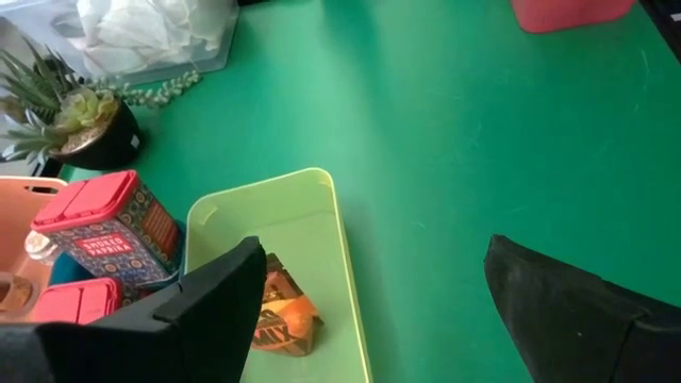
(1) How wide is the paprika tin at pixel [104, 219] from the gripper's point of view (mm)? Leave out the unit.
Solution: 99
